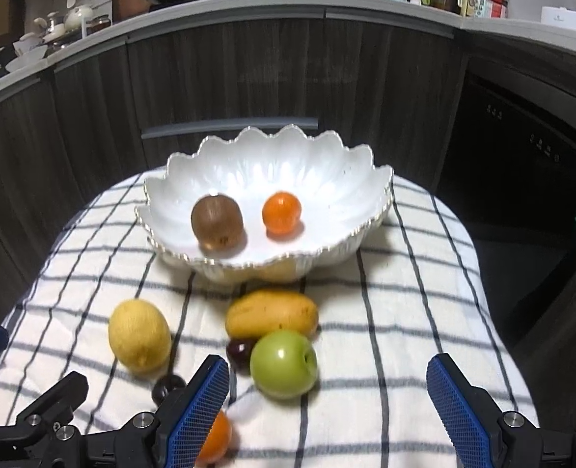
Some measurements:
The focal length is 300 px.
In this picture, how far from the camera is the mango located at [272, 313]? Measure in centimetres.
22.7 centimetres
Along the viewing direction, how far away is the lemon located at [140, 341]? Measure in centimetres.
19.7 centimetres
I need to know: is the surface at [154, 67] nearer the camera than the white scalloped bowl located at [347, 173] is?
nope
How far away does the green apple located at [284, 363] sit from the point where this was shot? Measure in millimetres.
185 millimetres
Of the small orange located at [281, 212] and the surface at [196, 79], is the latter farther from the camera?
yep
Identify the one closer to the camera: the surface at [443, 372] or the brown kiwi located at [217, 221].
the surface at [443, 372]
